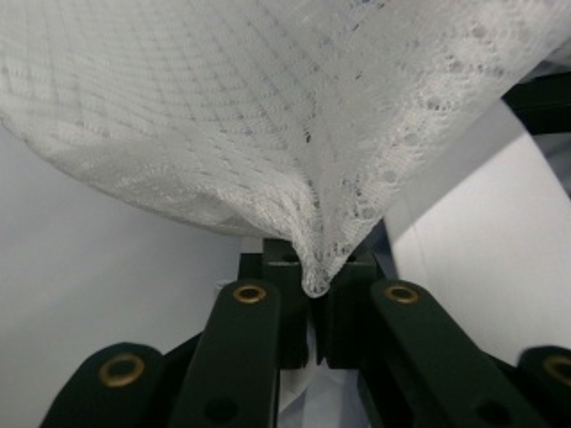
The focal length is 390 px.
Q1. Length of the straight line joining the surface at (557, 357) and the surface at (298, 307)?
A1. 4.4 centimeters

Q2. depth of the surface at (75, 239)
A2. 16.2 centimeters

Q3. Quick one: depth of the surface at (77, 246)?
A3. 16.1 centimeters

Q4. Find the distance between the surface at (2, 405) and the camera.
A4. 14.2 centimeters

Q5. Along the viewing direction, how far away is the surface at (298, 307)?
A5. 8.2 centimeters

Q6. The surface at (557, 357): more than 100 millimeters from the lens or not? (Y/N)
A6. N

